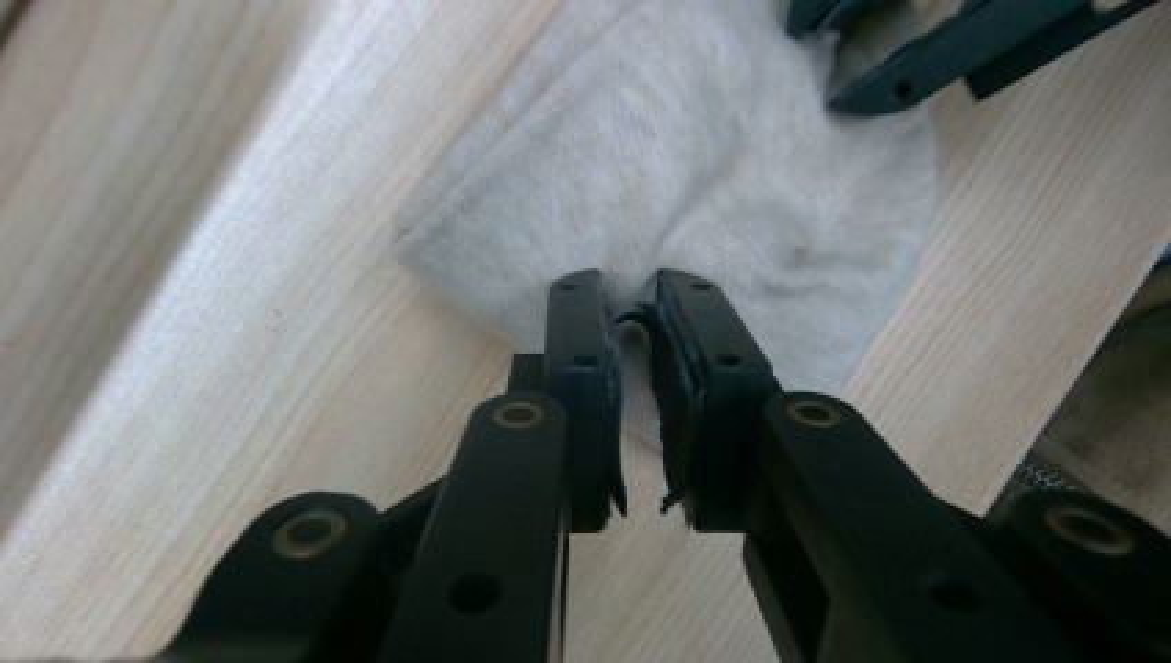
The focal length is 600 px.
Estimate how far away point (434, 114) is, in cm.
12.0
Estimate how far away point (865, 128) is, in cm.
11.1
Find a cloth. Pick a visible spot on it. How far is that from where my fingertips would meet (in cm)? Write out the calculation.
Where the fingertips would meet: pixel (636, 371), depth ≈ 11.4 cm
Cloth: pixel (655, 153), depth ≈ 9.7 cm
Ahead = object depth - fingertip depth = 9.7 - 11.4 = -1.7 cm
Right of the fingertips ≈ 0.2 cm
Down from the fingertips ≈ -3.6 cm
Straight-line distance = √(ahead² + right² + down²) = √((-1.7)² + 0.2² + (-3.6)²) = 4.0 cm
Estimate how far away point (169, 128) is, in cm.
11.6
